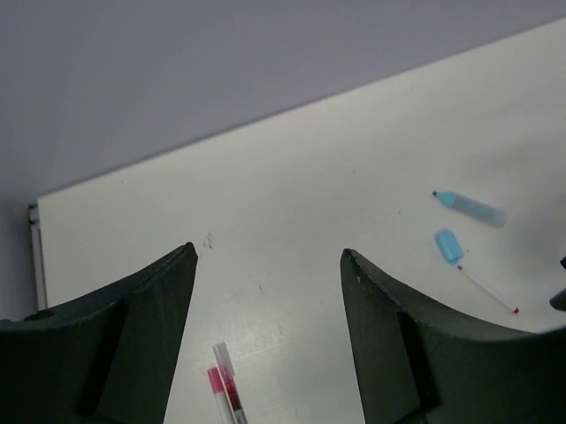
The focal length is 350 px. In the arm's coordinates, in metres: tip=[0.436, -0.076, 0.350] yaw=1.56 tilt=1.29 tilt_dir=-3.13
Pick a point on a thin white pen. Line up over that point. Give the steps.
Thin white pen: pixel (498, 296)
Spot straight below the gripper: (296, 329)
Offset right in the picture ~ 0.267 m
Offset up in the picture ~ 0.041 m
Picture right, in the arm's axes = (cos(yaw), sin(yaw)) = (cos(1.56), sin(1.56)) = (0.011, 1.000)
Picture up, in the arm's axes = (-sin(yaw), cos(yaw)) = (-1.000, 0.011)
Move = offset right * picture right + offset up * picture up = 0.267 * (0.011, 1.000) + 0.041 * (-1.000, 0.011) = (-0.038, 0.267) m
Target = tip + move = (0.436, -0.076) + (-0.038, 0.267) = (0.398, 0.191) m
Length of the move = sqrt((-0.038)**2 + 0.267**2) = 0.270 m
Already lined up (within 0.02 m)? 0.270 >= 0.02, so no
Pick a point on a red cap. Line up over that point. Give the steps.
Red cap: pixel (213, 373)
Spot straight below the gripper: (296, 329)
Offset right in the picture ~ -0.106 m
Offset up in the picture ~ -0.055 m
Picture right, in the arm's axes = (cos(yaw), sin(yaw)) = (cos(1.56), sin(1.56)) = (0.011, 1.000)
Picture up, in the arm's axes = (-sin(yaw), cos(yaw)) = (-1.000, 0.011)
Move = offset right * picture right + offset up * picture up = -0.106 * (0.011, 1.000) + (-0.055) * (-1.000, 0.011) = (0.054, -0.107) m
Target = tip + move = (0.436, -0.076) + (0.054, -0.107) = (0.490, -0.183) m
Length of the move = sqrt(0.054**2 + (-0.107)**2) = 0.120 m
Already lined up (within 0.02 m)? 0.120 >= 0.02, so no
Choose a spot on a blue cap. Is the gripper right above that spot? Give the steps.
Blue cap: pixel (448, 246)
Spot straight below the gripper: (296, 329)
Offset right in the picture ~ 0.207 m
Offset up in the picture ~ 0.105 m
Picture right, in the arm's axes = (cos(yaw), sin(yaw)) = (cos(1.56), sin(1.56)) = (0.011, 1.000)
Picture up, in the arm's axes = (-sin(yaw), cos(yaw)) = (-1.000, 0.011)
Move = offset right * picture right + offset up * picture up = 0.207 * (0.011, 1.000) + 0.105 * (-1.000, 0.011) = (-0.103, 0.208) m
Target = tip + move = (0.436, -0.076) + (-0.103, 0.208) = (0.333, 0.132) m
Length of the move = sqrt((-0.103)**2 + 0.208**2) = 0.232 m
Lined up (within 0.02 m)? 0.232 >= 0.02, so no
